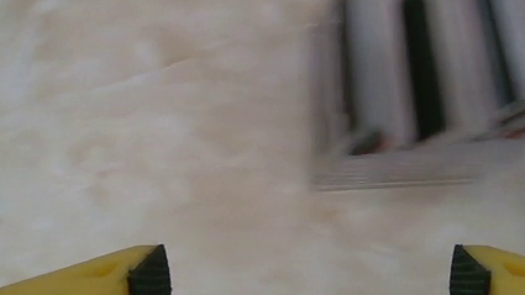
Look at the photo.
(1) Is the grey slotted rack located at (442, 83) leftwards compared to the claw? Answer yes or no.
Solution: no
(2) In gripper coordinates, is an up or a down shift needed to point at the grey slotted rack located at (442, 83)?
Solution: Move down.
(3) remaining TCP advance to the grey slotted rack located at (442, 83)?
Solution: Something like 5.2 in.
